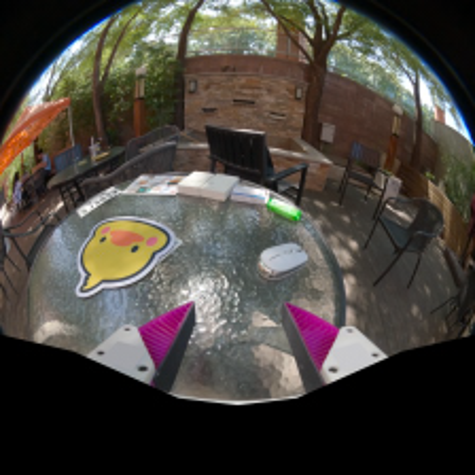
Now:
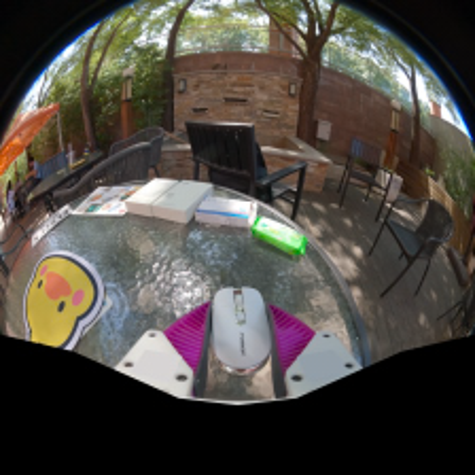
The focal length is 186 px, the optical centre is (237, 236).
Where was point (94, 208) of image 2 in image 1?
[144, 190]
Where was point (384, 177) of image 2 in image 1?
[383, 178]
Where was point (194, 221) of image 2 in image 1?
[228, 200]
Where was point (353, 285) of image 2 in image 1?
[347, 273]
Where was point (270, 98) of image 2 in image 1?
[277, 101]
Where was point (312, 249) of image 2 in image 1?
[304, 218]
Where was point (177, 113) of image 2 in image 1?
[187, 112]
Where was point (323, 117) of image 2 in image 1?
[327, 120]
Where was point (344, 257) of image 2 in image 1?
[341, 249]
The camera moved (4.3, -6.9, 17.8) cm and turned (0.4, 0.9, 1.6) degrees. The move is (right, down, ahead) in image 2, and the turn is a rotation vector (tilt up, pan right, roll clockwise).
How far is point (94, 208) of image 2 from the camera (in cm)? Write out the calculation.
Match in image 1: (144, 190)
Lens distortion: too large to triangulate
Depth ~ 35.1 cm
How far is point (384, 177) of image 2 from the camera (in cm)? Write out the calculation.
Match in image 1: (383, 178)
Lens distortion: too large to triangulate
Depth ~ 205.3 cm
